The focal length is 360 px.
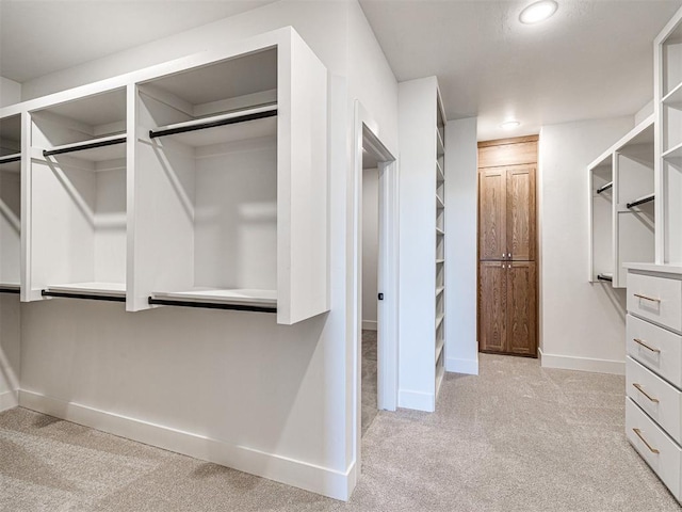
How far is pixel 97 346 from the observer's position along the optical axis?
7.80 ft

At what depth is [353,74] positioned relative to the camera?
70.6 inches

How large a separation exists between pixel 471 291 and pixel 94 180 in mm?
3262

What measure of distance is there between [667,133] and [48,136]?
147 inches

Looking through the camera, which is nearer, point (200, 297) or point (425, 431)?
point (200, 297)

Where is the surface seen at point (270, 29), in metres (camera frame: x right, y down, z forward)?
(-0.37, -1.19, 1.88)

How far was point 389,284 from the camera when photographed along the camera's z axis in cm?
270

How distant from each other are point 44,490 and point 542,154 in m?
4.70

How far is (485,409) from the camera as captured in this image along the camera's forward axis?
8.87ft

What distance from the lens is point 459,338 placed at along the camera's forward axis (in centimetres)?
357

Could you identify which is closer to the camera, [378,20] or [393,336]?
[378,20]

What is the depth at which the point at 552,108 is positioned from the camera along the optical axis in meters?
3.32

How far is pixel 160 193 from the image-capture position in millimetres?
1829

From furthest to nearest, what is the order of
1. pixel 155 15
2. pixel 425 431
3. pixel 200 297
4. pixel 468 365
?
pixel 468 365 → pixel 425 431 → pixel 155 15 → pixel 200 297

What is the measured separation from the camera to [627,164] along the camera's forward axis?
2.98m

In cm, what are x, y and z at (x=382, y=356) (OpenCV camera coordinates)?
(31, 76, 271)

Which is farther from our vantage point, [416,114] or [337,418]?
[416,114]

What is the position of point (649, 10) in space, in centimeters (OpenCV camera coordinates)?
(170, -136, 198)

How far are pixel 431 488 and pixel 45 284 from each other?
2.43m

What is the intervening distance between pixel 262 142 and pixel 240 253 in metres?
0.61

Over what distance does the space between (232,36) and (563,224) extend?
3.50m

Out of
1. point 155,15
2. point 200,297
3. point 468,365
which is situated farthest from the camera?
point 468,365

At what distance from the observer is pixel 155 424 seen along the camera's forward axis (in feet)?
7.16
